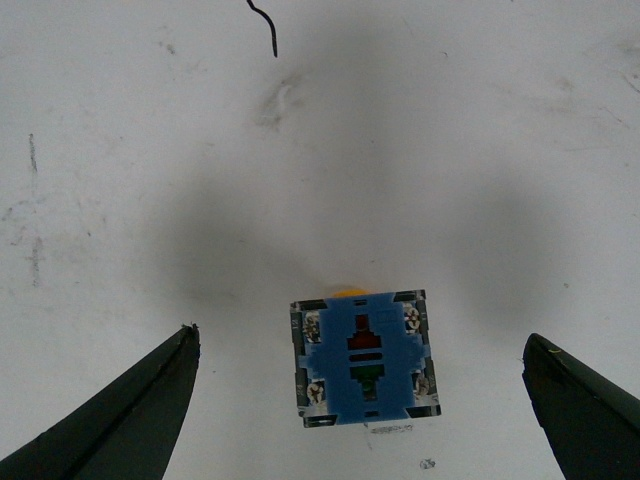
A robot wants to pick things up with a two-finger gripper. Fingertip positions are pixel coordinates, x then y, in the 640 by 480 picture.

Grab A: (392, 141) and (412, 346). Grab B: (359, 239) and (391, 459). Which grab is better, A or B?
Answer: B

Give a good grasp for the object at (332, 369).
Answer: [[265, 356], [447, 338]]

